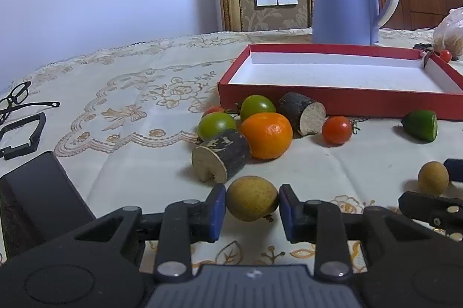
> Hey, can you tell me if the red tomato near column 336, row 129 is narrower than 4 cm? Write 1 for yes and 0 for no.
1
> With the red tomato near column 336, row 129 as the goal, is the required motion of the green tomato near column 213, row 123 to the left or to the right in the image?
Right
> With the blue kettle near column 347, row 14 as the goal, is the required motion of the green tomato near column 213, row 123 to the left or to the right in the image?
Right
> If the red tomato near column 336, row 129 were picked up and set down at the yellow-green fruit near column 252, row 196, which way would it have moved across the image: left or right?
Left
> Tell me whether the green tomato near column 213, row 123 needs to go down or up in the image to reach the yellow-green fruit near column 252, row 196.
Down
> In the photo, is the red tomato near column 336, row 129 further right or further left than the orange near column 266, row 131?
Right
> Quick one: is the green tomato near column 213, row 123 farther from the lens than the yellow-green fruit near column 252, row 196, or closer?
Farther
